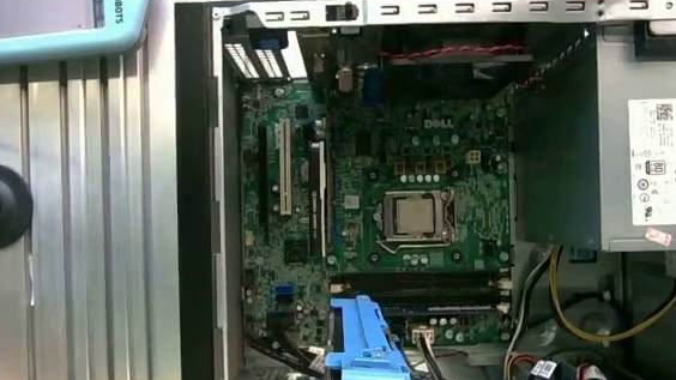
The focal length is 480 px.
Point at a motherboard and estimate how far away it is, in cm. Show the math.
Position in the image: (379, 200)
Opposite edges: (244, 215), (510, 212)
Size in pixels = √((510 - 244)² + (215 - 212)²) = 266 px
True size ≈ 24.3 cm
Depth = focal length · true size / size in pixels = 480 · 24.3 / 266 = 43.8 cm
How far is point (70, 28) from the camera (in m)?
0.43
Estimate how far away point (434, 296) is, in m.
0.43
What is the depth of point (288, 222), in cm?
43.4
